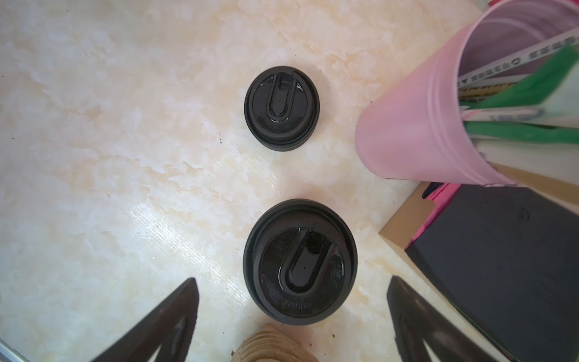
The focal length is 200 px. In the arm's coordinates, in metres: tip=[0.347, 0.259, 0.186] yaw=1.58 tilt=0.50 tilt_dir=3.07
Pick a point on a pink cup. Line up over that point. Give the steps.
Pink cup: pixel (413, 141)
Going straight down, the gripper lands at: (287, 250)
Error right in the image ≈ 0.100 m
Error up in the image ≈ 0.075 m
Image right, in the arm's axes = (cos(yaw), sin(yaw)) = (cos(1.58), sin(1.58)) = (-0.009, 1.000)
Image up, in the arm's axes = (-sin(yaw), cos(yaw)) = (-1.000, -0.009)
Move = error right × image right + error up × image up = 0.100 × (-0.009, 1.000) + 0.075 × (-1.000, -0.009) = (-0.076, 0.099) m
Target = tip + move = (0.347, 0.259) + (-0.076, 0.099) = (0.271, 0.358) m
Length of the move = √((-0.076)² + 0.099²) = 0.125 m
Lined up to begin with (within 0.02 m)? 0.125 ≥ 0.02, so no
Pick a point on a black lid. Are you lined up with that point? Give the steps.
Black lid: pixel (282, 100)
Going straight down, the gripper lands at: (287, 250)
Error right in the image ≈ -0.003 m
Error up in the image ≈ 0.128 m
Image right, in the arm's axes = (cos(yaw), sin(yaw)) = (cos(1.58), sin(1.58)) = (-0.009, 1.000)
Image up, in the arm's axes = (-sin(yaw), cos(yaw)) = (-1.000, -0.009)
Move = error right × image right + error up × image up = -0.003 × (-0.009, 1.000) + 0.128 × (-1.000, -0.009) = (-0.128, -0.004) m
Target = tip + move = (0.347, 0.259) + (-0.128, -0.004) = (0.219, 0.255) m
Length of the move = √((-0.128)² + (-0.004)²) = 0.128 m
Lined up (within 0.02 m)? 0.128 ≥ 0.02, so no
